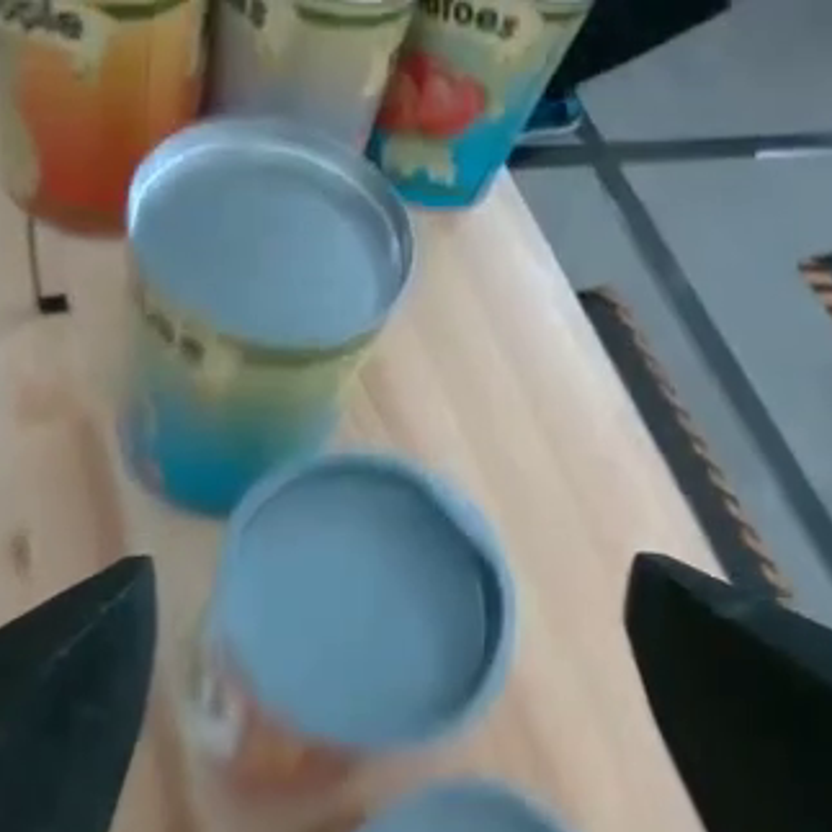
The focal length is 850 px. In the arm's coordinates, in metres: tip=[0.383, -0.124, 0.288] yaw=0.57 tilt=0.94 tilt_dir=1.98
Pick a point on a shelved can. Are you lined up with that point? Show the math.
Shelved can: pixel (96, 60)
Where the gripper would land if lowered straight down: (324, 727)
Gap right in the image ≈ -0.069 m
Gap up in the image ≈ 0.177 m
Image right, in the arm's axes = (cos(yaw), sin(yaw)) = (cos(0.57), sin(0.57)) = (0.842, 0.540)
Image up, in the arm's axes = (-sin(yaw), cos(yaw)) = (-0.540, 0.842)
Move = gap right · image right + gap up · image up = -0.069 · (0.842, 0.540) + 0.177 · (-0.540, 0.842) = (-0.154, 0.112) m
Goal = tip + move = (0.383, -0.124) + (-0.154, 0.112) = (0.229, -0.012) m
Distance to move = √((-0.154)² + 0.112²) = 0.190 m
Lined up (within 0.02 m)? 0.190 ≥ 0.02, so no
